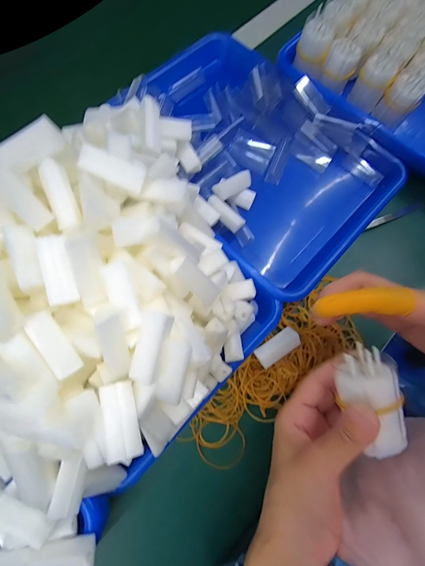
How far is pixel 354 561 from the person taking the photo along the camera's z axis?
0.184 m

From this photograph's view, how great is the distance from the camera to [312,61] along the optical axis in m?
0.360

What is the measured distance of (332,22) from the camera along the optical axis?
0.346 m

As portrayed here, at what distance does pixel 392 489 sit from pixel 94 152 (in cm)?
32.7

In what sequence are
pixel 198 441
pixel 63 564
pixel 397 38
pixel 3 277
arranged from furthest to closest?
pixel 397 38 > pixel 198 441 > pixel 63 564 > pixel 3 277

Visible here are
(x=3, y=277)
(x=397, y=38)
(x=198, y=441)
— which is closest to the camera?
(x=3, y=277)

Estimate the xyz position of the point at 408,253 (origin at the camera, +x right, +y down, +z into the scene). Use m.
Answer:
(0.263, -0.040, 0.376)

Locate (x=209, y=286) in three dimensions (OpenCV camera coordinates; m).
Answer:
(-0.002, 0.002, 0.219)

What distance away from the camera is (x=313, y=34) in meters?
0.343

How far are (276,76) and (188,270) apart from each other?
321 mm

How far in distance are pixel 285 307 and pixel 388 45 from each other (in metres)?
0.344

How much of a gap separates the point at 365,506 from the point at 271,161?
357 mm

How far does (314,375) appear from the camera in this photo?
22.6cm

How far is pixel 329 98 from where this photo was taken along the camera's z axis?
360mm

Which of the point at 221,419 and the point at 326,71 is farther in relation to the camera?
the point at 326,71

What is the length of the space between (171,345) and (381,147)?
0.368 meters

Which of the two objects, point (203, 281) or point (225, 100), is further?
point (225, 100)

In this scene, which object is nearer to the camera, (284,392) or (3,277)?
(3,277)

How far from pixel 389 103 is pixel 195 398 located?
409 mm

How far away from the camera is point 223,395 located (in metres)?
0.287

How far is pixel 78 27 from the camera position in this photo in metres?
0.591

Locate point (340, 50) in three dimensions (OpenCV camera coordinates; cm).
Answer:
(15.4, -28.0, 33.7)

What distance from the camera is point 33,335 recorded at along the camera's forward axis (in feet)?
0.568
